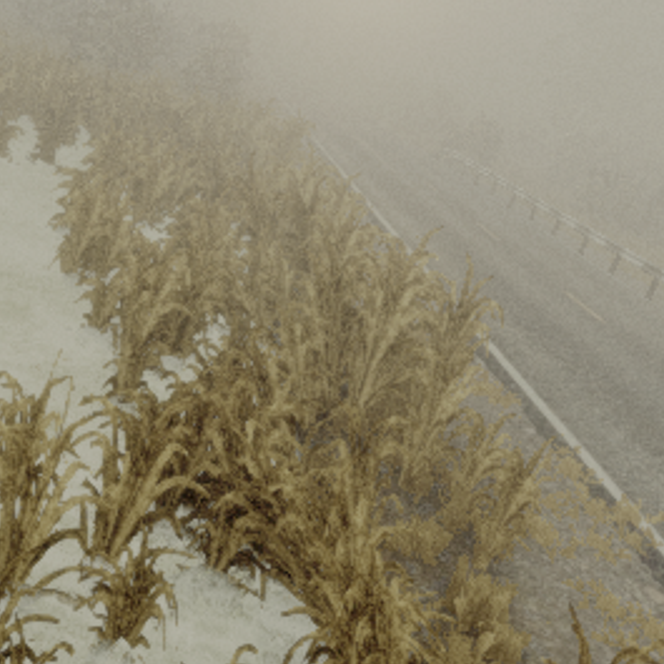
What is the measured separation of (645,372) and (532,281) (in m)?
4.45

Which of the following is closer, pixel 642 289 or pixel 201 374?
pixel 201 374

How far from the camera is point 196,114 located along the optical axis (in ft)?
69.5

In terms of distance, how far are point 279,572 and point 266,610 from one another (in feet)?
2.41

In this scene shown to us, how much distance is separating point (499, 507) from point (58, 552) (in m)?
3.75

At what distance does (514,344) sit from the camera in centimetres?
1417

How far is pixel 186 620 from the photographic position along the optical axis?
22.2 feet

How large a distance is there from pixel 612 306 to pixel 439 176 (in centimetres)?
1471

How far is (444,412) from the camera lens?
832 centimetres

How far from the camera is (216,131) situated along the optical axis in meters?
19.9

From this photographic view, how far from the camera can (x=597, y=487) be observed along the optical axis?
1019 centimetres

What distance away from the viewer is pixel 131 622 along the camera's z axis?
5455 millimetres

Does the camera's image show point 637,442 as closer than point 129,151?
Yes

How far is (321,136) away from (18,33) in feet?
46.6

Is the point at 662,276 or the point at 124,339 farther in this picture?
the point at 662,276

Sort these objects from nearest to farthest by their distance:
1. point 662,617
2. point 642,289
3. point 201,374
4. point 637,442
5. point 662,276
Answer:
point 201,374 < point 662,617 < point 637,442 < point 662,276 < point 642,289

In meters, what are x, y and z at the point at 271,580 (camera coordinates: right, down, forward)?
(-0.56, 1.94, 6.84)

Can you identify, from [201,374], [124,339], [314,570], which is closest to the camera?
[314,570]

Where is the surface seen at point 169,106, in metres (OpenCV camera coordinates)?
(-4.65, -6.44, 21.78)

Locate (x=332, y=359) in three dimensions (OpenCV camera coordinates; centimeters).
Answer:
(-8, 26, 942)
